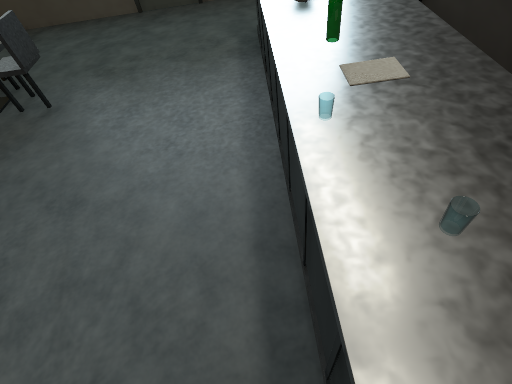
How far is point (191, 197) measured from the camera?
8.323ft

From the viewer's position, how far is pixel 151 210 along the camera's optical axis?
2.49 meters

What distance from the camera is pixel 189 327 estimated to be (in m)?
1.85

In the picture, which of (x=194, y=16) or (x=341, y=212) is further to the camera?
(x=194, y=16)

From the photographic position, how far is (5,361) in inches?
72.49

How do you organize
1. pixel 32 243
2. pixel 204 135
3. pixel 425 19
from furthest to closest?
pixel 204 135
pixel 32 243
pixel 425 19

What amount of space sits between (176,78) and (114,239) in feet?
7.93

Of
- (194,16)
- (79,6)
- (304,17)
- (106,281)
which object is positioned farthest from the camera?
(79,6)

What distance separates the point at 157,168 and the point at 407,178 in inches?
91.20

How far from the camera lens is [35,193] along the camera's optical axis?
9.150 feet

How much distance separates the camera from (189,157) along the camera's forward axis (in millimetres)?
2870

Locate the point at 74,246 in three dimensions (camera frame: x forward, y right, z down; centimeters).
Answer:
(234.5, -141.8, 42.6)

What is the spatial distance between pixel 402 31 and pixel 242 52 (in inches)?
112.77

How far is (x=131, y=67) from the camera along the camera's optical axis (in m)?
4.26

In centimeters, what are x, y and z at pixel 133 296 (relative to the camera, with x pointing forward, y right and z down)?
(202.1, -82.5, 70.3)

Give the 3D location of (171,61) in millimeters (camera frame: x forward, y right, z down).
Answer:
(4238, -1193, -1842)

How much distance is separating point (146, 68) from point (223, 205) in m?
2.83

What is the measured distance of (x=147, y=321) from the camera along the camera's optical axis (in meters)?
1.90

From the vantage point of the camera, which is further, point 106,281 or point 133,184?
point 133,184

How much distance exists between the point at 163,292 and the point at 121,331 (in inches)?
12.86

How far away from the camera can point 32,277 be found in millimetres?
2206

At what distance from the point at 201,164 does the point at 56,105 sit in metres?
2.41

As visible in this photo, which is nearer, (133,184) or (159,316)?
(159,316)
